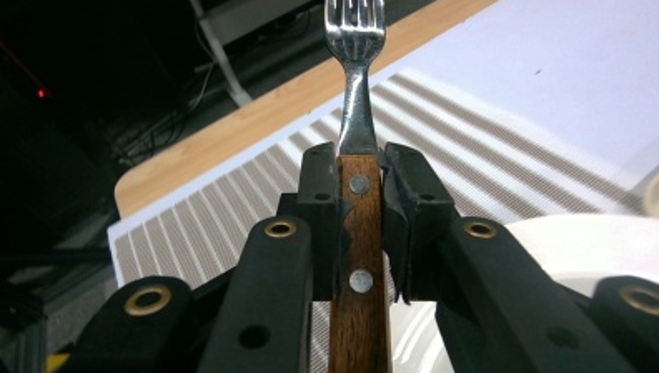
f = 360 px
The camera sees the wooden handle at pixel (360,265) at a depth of 9.1 cm.
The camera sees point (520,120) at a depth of 27.1 cm.
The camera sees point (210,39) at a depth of 150.0 cm.
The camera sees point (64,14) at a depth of 129.4 cm.
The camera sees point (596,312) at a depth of 6.1 cm.
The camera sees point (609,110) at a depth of 25.6 cm.
